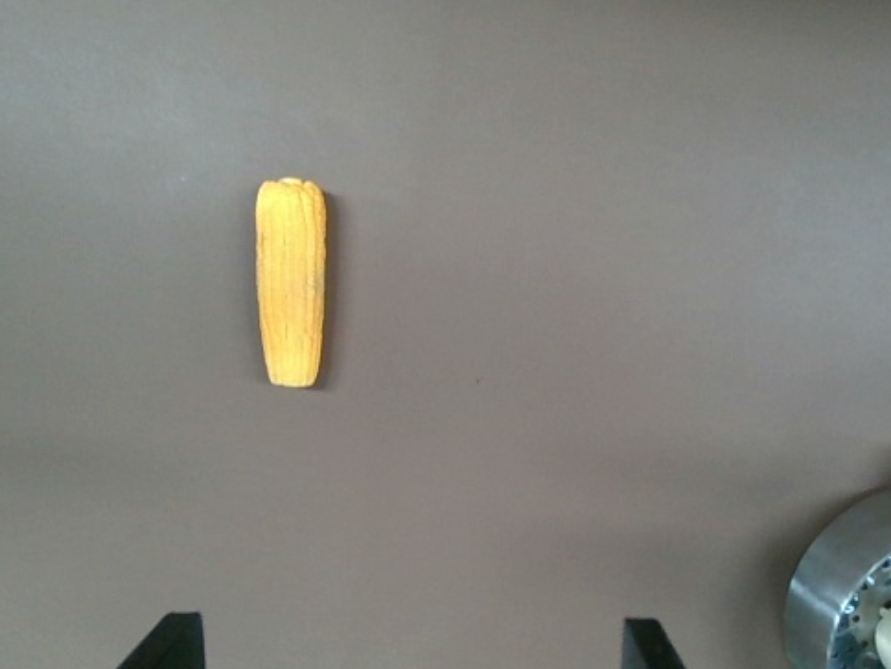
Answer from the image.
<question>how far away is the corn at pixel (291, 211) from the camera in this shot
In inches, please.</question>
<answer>Close to 20.3 in.</answer>
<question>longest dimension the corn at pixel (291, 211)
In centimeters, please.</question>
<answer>I make the corn at pixel (291, 211) about 15.3 cm.</answer>
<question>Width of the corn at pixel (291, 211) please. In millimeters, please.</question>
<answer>50 mm or so.</answer>
